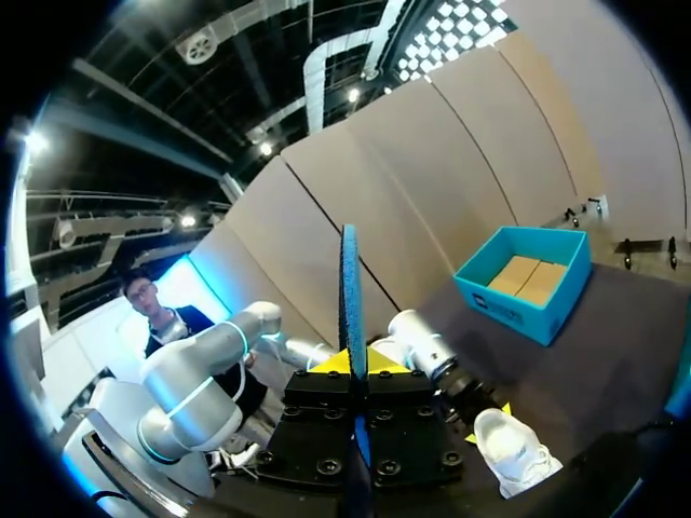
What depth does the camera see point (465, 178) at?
1.698 metres

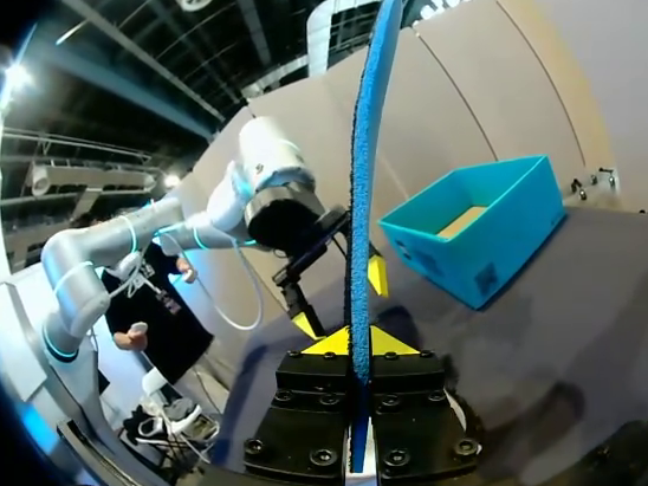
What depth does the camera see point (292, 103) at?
1.563 metres

